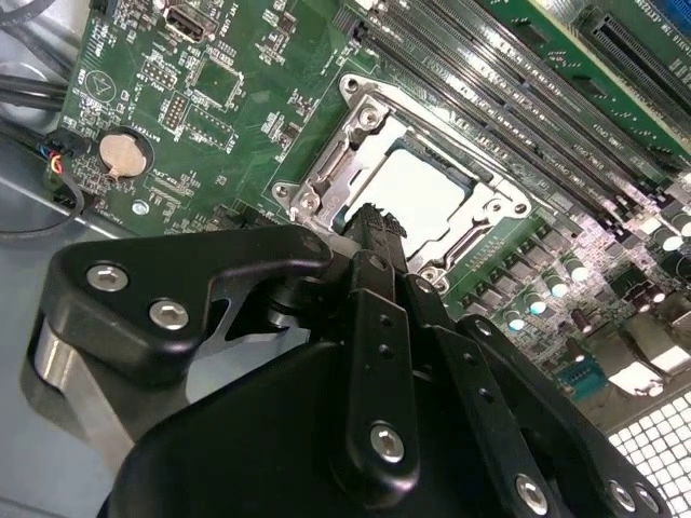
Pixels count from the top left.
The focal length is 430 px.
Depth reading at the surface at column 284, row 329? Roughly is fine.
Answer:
approx. 110 mm
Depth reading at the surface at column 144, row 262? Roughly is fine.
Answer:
approx. 77 mm
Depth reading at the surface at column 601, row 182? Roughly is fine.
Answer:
approx. 184 mm
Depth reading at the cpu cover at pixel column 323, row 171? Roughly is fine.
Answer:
approx. 183 mm
